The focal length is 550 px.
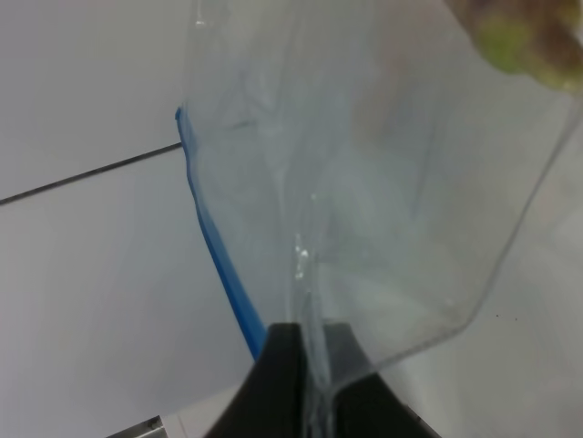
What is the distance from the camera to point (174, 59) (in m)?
0.453

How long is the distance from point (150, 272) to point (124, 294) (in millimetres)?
28

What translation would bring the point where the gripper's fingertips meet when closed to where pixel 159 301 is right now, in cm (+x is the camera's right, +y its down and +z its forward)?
(-11.8, 4.1, 36.3)

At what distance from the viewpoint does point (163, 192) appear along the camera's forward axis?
0.469 metres

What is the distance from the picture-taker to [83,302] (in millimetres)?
466

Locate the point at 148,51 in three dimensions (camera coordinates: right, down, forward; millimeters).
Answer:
(-117, -135, 450)

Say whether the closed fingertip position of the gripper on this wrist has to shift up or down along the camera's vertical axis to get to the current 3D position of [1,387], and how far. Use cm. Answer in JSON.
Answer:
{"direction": "down", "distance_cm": 10.7}

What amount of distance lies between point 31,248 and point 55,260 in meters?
0.020

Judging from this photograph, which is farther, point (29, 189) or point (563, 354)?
point (29, 189)

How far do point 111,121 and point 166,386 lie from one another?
0.761ft

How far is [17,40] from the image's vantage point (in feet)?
1.401

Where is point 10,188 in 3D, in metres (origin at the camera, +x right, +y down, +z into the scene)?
(-0.224, -0.025, 0.443)

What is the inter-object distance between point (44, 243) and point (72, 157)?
0.073 meters

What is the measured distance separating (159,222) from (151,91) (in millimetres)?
108

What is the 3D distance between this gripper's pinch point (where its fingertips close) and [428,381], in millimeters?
372

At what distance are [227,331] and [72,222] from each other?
0.162m

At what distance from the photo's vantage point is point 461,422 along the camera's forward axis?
0.434 metres

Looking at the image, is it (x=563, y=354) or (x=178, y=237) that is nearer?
(x=563, y=354)

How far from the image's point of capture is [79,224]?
456 millimetres

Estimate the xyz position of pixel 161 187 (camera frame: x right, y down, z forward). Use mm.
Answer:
(-111, -27, 469)

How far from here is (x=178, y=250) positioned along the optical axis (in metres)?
0.479

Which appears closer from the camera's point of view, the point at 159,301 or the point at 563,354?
the point at 563,354

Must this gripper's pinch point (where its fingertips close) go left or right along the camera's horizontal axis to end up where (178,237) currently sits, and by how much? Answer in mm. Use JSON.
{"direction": "left", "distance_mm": 102}

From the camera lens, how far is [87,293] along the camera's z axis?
466 mm

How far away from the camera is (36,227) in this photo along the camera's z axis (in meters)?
0.449
